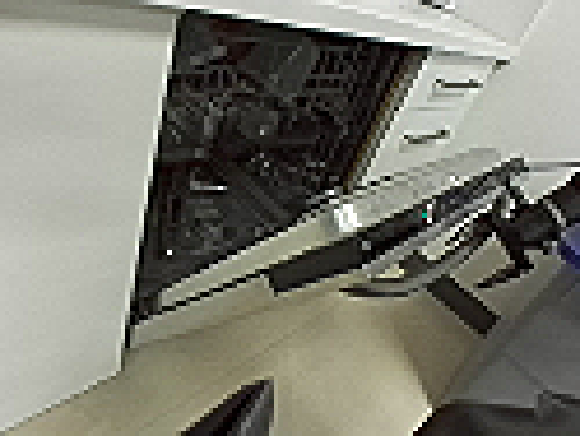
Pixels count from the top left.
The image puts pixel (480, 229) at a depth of sixty-six centimetres.
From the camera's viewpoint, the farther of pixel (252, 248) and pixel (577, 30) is pixel (577, 30).
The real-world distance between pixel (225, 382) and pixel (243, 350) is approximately eleven centimetres.
